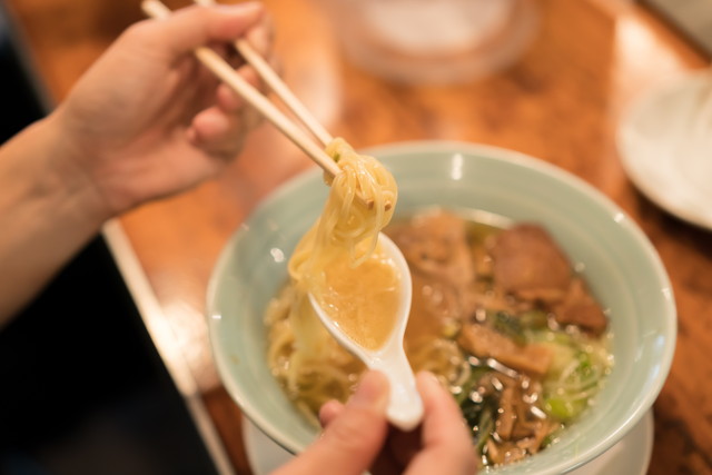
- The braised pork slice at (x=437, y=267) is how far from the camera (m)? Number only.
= 0.566
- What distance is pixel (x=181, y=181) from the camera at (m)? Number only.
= 0.582
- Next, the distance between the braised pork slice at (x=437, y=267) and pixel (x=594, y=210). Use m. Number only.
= 0.092
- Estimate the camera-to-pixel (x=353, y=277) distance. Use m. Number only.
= 0.496
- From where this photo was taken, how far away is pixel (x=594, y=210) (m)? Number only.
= 0.525
